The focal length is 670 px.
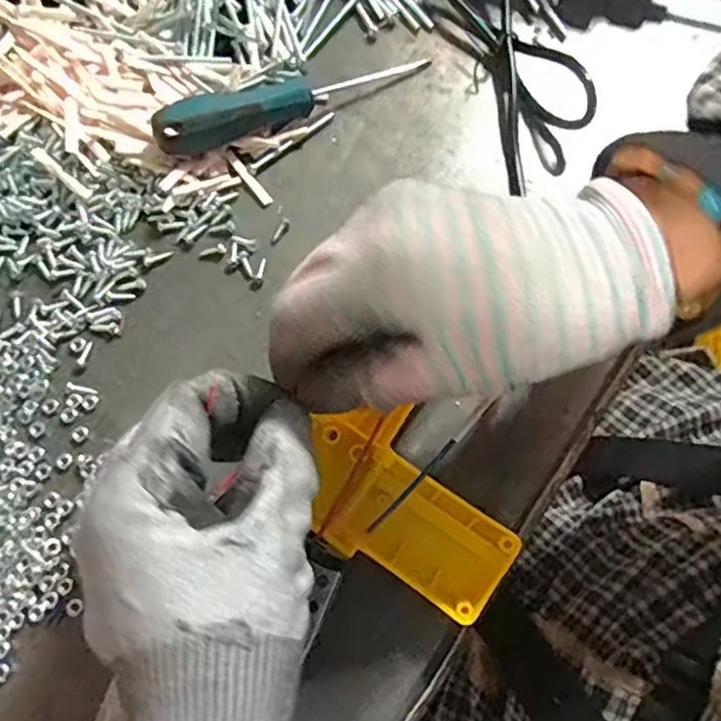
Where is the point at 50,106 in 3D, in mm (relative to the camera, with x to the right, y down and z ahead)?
(-158, -129, 345)

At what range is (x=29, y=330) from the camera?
1.085 ft

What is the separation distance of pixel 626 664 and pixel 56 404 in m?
0.30

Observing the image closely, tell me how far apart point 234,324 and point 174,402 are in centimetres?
12.2

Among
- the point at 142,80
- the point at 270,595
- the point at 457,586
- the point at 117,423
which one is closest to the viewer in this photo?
the point at 270,595

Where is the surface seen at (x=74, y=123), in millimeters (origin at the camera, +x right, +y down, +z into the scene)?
(-146, -121, 345)

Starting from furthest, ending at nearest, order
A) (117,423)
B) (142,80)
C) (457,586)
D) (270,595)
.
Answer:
(142,80)
(117,423)
(457,586)
(270,595)

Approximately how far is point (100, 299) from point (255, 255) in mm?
80

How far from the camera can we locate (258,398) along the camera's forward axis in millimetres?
236

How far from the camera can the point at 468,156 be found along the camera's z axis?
367 mm

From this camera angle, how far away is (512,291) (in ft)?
0.65

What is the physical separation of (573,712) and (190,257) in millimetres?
294

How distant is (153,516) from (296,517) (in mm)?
43

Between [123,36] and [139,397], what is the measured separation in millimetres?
198

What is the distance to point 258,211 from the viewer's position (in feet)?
1.16

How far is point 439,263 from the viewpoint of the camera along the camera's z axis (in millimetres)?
194

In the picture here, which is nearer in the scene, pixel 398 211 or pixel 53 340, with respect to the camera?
pixel 398 211

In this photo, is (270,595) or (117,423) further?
(117,423)

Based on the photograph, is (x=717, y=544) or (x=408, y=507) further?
(x=717, y=544)

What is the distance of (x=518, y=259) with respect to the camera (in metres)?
0.20

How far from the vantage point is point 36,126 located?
0.35 meters

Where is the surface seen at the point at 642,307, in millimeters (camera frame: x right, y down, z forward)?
(87, -16, 210)

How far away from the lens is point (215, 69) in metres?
0.37
